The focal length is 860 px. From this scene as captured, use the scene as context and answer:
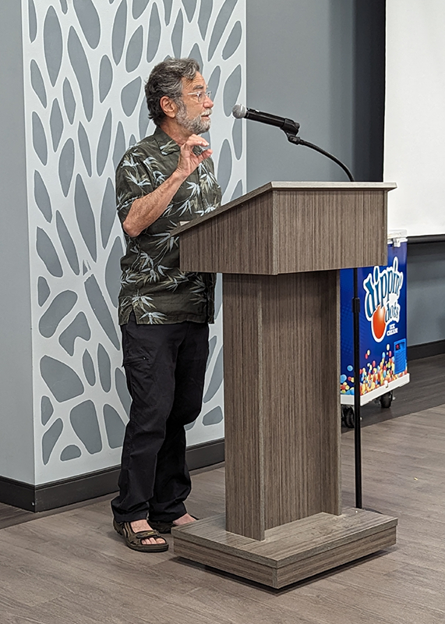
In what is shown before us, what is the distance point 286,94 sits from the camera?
16.6 ft

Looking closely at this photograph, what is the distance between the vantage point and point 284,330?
2547 millimetres

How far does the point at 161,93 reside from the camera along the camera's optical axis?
264 cm

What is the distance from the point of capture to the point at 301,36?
5.14m

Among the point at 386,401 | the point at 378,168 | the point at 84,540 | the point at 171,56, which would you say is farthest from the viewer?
the point at 378,168

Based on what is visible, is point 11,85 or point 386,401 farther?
point 386,401

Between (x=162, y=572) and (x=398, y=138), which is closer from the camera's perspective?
(x=162, y=572)

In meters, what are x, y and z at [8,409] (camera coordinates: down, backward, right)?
(0.36, -3.22, -0.80)

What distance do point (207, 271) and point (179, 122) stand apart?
1.70ft

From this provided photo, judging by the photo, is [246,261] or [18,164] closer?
[246,261]

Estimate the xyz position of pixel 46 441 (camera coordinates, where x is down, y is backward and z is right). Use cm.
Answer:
(48, -318, -65)

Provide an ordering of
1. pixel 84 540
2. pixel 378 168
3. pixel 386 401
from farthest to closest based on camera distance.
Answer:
pixel 378 168 > pixel 386 401 > pixel 84 540

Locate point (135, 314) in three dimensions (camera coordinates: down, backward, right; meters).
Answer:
(0.01, -2.69, -0.27)

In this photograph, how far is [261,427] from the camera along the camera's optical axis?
2449 millimetres

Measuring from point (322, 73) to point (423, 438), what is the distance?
7.87ft

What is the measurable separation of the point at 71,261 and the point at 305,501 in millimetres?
1260

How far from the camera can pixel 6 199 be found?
3.14 m

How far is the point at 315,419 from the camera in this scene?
2668 millimetres

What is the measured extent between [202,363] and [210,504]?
671 millimetres

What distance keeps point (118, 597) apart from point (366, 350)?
2.43 meters

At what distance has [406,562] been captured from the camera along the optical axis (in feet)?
8.61

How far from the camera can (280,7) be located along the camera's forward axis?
4.97 m

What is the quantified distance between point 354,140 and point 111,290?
2853mm
